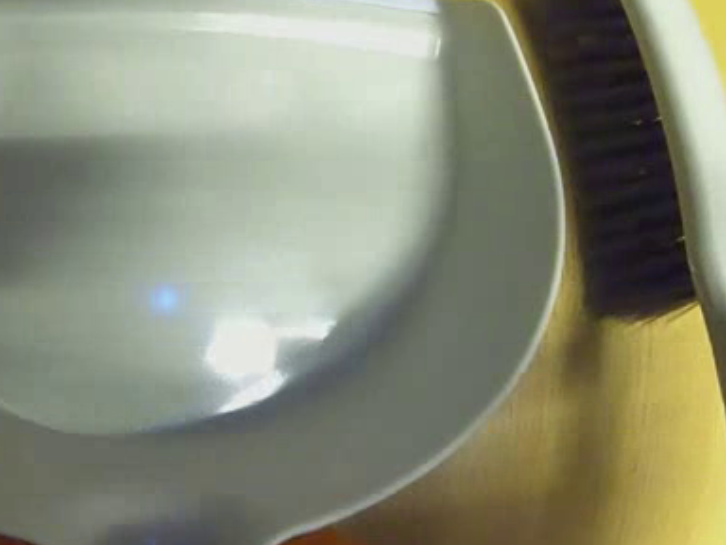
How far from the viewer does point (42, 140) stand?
0.120 m

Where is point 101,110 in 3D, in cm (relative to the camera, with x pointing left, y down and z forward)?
(5.8, -4.3, 12.5)

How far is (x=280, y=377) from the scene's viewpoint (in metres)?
0.139

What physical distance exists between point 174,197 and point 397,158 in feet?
0.190

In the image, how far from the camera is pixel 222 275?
136mm

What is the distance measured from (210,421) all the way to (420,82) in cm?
11.1

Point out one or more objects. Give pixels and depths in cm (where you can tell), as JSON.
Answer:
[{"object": "dustpan", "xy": [138, 210], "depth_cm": 12.9}, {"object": "small broom", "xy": [694, 210]}]

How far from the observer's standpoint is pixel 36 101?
119 mm

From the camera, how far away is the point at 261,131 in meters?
0.140

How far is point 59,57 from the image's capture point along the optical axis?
12.0 centimetres

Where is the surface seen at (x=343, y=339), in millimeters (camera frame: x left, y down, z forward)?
(4, 18, 145)

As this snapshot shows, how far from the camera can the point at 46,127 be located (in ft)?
0.396

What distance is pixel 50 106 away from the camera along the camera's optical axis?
0.121 m

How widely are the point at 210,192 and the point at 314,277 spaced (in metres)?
0.034

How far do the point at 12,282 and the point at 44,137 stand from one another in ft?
0.129
